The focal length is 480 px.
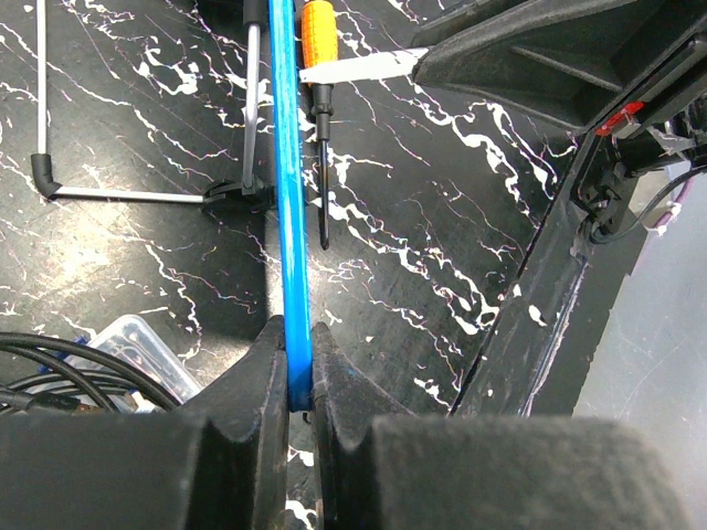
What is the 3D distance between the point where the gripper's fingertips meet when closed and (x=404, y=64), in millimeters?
116

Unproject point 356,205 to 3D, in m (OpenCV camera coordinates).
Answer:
(0.001, -0.046, 0.376)

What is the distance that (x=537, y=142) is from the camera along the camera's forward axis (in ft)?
1.602

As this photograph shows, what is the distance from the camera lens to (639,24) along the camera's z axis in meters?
0.187

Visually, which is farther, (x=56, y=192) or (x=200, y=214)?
(x=200, y=214)

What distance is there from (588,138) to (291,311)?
508mm

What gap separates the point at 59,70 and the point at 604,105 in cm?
30.0

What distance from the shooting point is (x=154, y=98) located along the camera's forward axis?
30.7 centimetres

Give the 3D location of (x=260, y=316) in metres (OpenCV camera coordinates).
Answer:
(-0.065, 0.036, 0.327)

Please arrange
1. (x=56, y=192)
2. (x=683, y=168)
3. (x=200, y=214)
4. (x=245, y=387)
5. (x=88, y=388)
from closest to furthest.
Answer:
(x=245, y=387), (x=88, y=388), (x=56, y=192), (x=200, y=214), (x=683, y=168)

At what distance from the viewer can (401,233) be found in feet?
1.292

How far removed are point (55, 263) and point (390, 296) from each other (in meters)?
0.237

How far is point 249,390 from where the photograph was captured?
8.6cm

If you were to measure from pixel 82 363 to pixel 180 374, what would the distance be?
0.171ft

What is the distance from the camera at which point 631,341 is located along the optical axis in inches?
20.64

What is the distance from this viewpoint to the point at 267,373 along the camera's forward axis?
0.312ft

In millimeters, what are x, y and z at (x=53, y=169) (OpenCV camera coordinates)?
(-181, -58, 272)

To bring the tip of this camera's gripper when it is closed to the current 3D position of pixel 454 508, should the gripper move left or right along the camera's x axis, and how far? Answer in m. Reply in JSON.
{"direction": "right", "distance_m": 0.023}

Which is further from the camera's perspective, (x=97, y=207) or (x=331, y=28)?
(x=331, y=28)

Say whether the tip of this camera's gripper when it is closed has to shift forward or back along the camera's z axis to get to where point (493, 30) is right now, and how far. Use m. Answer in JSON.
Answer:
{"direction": "forward", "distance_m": 0.034}

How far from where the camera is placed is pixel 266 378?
0.305 ft

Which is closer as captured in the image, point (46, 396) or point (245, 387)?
point (245, 387)

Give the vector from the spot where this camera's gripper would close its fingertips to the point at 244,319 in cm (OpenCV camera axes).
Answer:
(-5.8, 1.8, 17.3)

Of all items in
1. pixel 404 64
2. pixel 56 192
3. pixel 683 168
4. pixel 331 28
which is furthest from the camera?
pixel 683 168

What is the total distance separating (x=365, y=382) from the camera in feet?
0.306

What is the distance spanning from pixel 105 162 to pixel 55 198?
0.037 m

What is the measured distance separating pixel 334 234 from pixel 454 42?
0.195 meters
